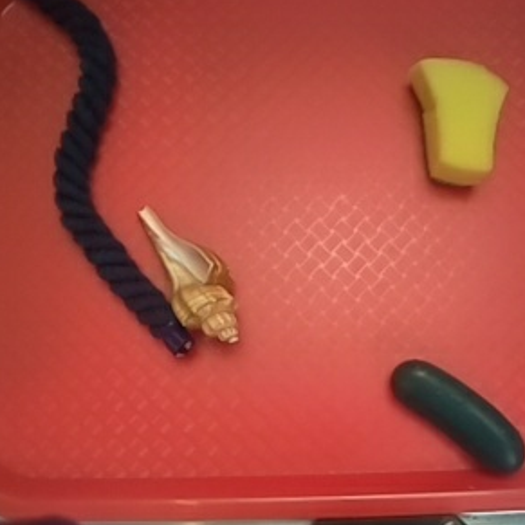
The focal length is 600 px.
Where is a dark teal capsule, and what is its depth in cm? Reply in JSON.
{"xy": [459, 415], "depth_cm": 27.1}
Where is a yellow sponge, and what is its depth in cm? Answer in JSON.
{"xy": [459, 123], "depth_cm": 27.6}
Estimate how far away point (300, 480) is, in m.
0.280
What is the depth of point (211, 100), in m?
0.299
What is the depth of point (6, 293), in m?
0.290
